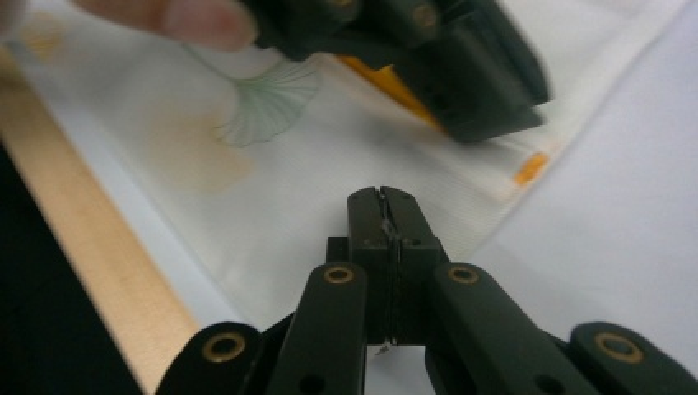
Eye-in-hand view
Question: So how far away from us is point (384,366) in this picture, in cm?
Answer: 10.1

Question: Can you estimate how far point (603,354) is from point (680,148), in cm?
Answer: 9.9

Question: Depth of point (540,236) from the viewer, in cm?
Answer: 10.7

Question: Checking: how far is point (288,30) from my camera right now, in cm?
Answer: 7.7

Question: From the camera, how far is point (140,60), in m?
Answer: 0.161

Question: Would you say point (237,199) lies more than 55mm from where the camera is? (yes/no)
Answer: Yes

